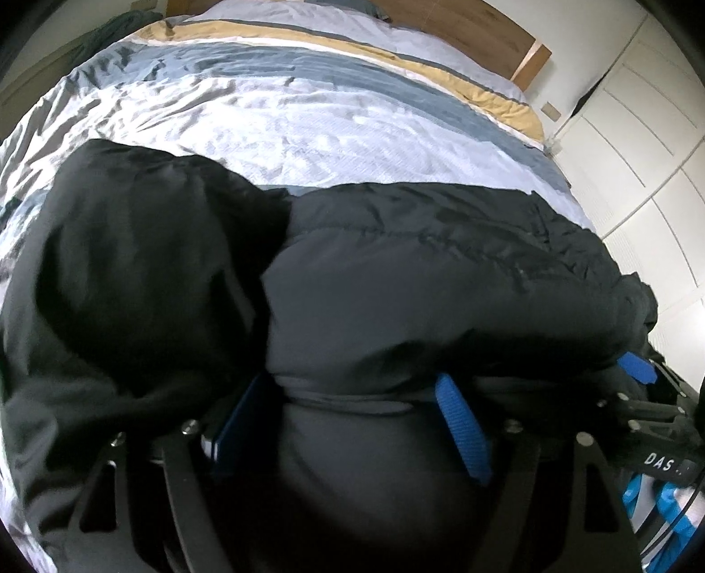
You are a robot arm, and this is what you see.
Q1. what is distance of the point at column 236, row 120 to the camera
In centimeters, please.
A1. Around 28.7 centimeters.

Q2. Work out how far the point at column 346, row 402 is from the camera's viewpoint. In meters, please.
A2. Around 0.109 meters.

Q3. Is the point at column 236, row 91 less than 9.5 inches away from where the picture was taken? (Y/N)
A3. N.

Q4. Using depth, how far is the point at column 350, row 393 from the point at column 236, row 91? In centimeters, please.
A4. Around 45.2 centimeters.

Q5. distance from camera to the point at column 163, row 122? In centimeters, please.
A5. Around 25.4 centimeters.

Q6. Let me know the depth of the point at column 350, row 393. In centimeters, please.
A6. Around 10.8 centimeters.

